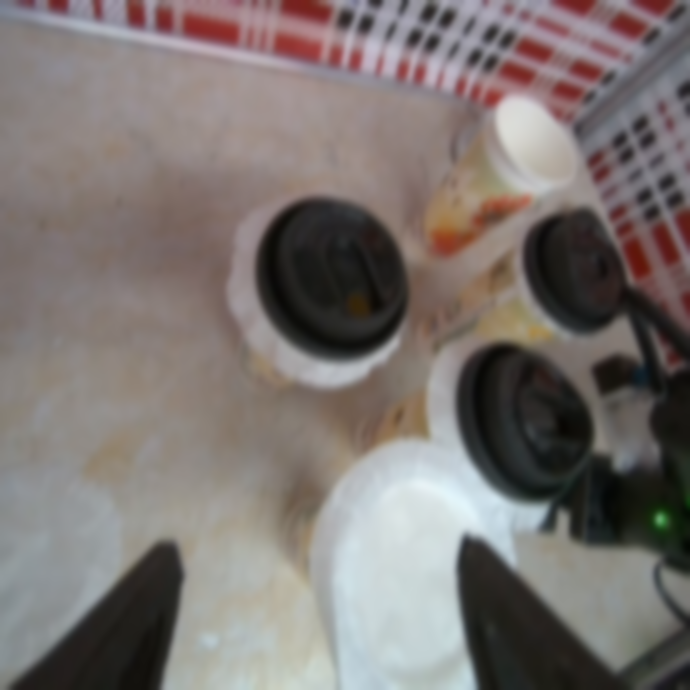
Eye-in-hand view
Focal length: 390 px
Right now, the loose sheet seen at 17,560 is 284 mm from the gripper tips.
